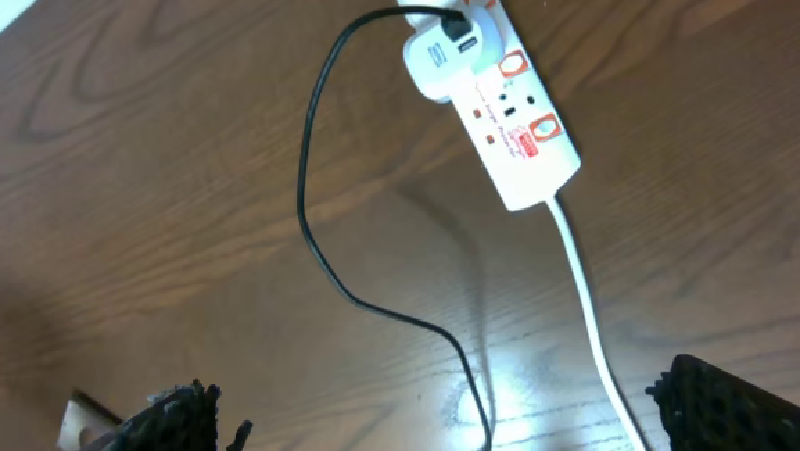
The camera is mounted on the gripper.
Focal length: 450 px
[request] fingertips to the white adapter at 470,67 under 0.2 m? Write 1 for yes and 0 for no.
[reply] 0
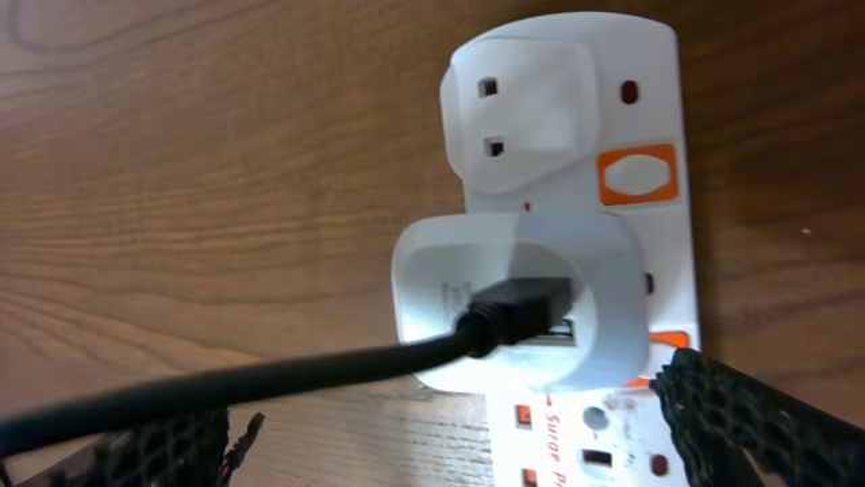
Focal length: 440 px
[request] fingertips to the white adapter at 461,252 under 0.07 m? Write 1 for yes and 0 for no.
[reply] 1
